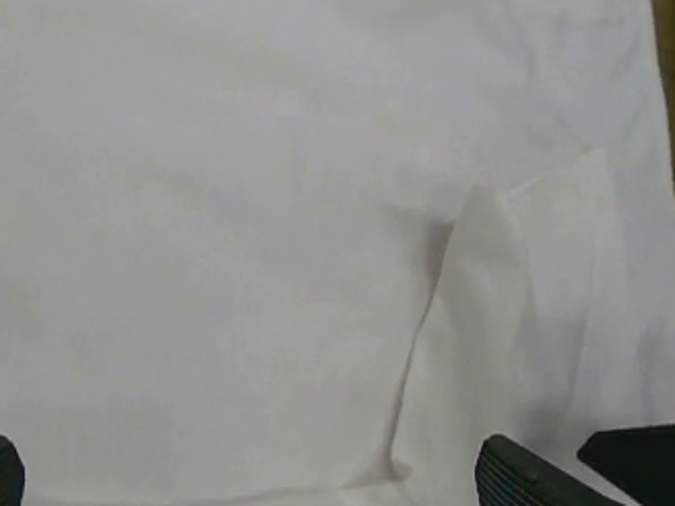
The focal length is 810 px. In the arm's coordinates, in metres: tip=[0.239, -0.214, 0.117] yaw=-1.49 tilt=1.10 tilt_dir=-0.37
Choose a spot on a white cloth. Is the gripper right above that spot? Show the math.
White cloth: at (87, 155)
Spot straight below the gripper: (26, 441)
Gap right in the picture ~ 0.017 m
Gap up in the picture ~ 0.084 m
Picture right, in the arm's axes = (cos(yaw), sin(yaw)) = (cos(-1.49), sin(-1.49)) = (0.081, -0.997)
Picture up, in the arm's axes = (-sin(yaw), cos(yaw)) = (0.997, 0.081)
Move = gap right * picture right + gap up * picture up = 0.017 * (0.081, -0.997) + 0.084 * (0.997, 0.081) = (0.085, -0.010) m
New position = tip + move = (0.239, -0.214) + (0.085, -0.010) = (0.324, -0.224) m
Length of the move = sqrt(0.085**2 + (-0.010)**2) = 0.086 m
Lined up (within 0.02 m)? 0.086 >= 0.02, so no
